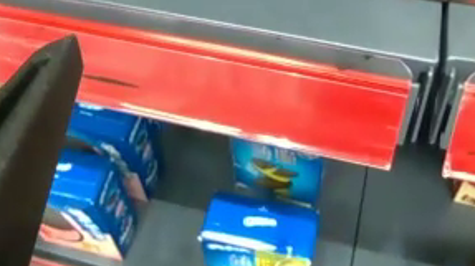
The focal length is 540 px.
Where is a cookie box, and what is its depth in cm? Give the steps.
Pixel: (259, 232)
Opposite edges: (201, 234), (311, 259)
Size in the image = √((311 − 201)² + (259 − 234)²) = 113 px
Actual size ≈ 9.8 cm
Depth = focal length × actual size ÷ size in the image = 540 × 9.8 ÷ 113 = 46.8 cm
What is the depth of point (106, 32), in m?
0.24
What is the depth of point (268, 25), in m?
0.23
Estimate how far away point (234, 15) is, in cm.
23.2
